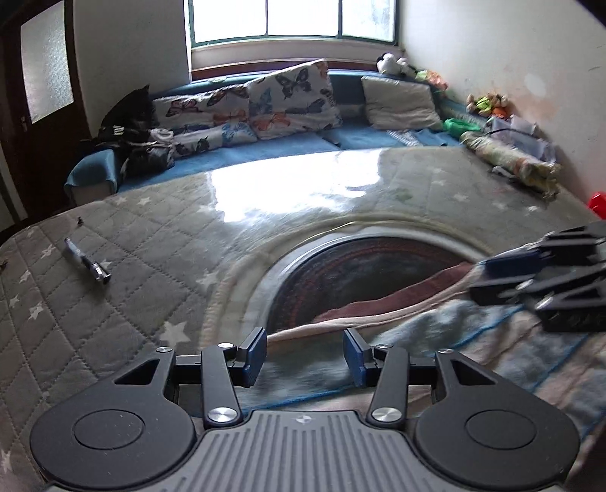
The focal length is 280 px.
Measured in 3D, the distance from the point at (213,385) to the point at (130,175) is 4.5 ft.
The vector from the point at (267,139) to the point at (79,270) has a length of 4.7 ft.
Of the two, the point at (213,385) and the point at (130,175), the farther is the point at (130,175).
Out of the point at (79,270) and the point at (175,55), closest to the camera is the point at (79,270).
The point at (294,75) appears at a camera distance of 4.7 ft.
